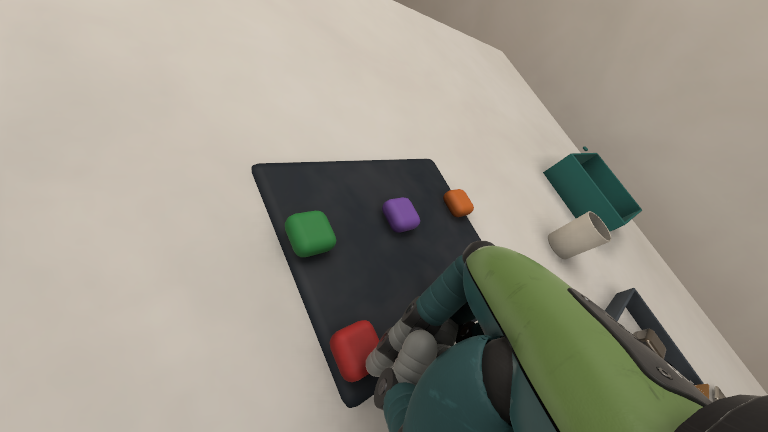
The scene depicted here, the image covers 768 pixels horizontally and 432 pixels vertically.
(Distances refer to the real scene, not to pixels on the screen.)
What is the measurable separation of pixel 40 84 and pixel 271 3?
252 millimetres

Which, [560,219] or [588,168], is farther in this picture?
[588,168]

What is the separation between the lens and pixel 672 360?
17.22 inches

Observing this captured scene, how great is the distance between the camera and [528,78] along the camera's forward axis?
99.7cm

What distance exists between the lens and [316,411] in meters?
0.171

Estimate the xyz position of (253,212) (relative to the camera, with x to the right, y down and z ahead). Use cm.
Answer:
(-8.7, -0.2, 21.1)

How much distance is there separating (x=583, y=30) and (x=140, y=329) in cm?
114.0

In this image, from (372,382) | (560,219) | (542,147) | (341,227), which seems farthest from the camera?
(542,147)

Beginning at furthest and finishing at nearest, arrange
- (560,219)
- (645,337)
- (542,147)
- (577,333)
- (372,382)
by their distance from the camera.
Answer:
(542,147), (560,219), (645,337), (372,382), (577,333)

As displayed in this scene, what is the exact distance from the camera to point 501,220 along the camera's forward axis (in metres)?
0.394

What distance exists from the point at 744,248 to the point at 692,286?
0.134 metres

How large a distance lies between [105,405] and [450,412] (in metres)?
0.140

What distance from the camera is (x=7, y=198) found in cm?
14.6

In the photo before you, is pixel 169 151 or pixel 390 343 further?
pixel 169 151

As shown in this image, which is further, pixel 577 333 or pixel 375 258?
pixel 375 258

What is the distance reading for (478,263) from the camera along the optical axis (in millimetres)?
122

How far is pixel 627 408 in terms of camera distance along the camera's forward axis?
0.061 metres

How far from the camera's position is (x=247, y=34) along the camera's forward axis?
304mm

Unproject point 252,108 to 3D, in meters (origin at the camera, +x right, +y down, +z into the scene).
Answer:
(-0.107, -0.088, 0.259)

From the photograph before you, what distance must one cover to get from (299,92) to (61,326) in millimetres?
242

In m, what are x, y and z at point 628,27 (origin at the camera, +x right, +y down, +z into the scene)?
(0.625, -0.482, 0.810)

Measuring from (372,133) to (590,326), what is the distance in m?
0.286

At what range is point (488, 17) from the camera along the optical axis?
1.060 m
